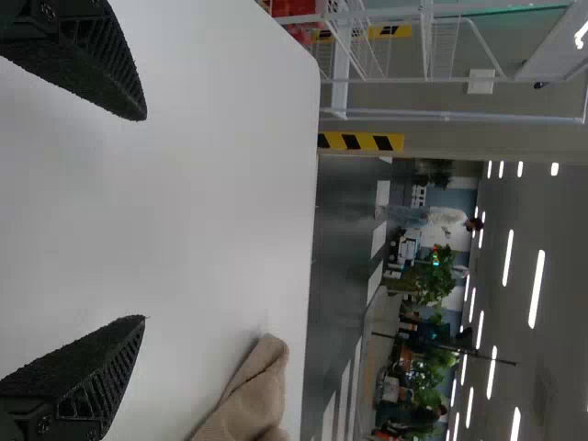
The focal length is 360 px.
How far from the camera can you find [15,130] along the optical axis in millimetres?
172

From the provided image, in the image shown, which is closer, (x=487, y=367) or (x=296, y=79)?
(x=296, y=79)

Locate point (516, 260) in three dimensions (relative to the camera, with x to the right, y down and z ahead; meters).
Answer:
(4.283, 0.834, 6.860)

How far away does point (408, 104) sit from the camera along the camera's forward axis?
6.654 ft

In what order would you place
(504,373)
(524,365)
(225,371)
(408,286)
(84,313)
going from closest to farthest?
(84,313)
(225,371)
(524,365)
(504,373)
(408,286)

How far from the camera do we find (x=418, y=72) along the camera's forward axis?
1.985m

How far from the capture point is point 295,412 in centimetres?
63.3

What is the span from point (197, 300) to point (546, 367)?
6.011m

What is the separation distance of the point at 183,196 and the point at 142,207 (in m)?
0.045

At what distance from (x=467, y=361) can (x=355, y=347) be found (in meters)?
3.323

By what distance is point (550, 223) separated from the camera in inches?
211.34

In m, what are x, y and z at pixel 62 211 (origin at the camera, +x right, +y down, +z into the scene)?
(-0.128, -0.003, 0.198)

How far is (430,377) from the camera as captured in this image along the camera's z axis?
869.4 centimetres

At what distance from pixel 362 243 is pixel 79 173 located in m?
5.694

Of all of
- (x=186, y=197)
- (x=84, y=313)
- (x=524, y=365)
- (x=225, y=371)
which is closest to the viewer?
(x=84, y=313)

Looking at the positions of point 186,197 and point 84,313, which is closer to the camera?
point 84,313

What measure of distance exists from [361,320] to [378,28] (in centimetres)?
536.7

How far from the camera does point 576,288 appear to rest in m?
4.231

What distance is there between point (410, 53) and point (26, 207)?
216.7cm

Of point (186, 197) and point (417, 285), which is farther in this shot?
point (417, 285)

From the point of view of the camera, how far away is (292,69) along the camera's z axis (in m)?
0.475

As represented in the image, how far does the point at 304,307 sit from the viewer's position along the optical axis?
622 millimetres

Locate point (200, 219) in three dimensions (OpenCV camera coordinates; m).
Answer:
(-0.082, 0.002, 0.318)
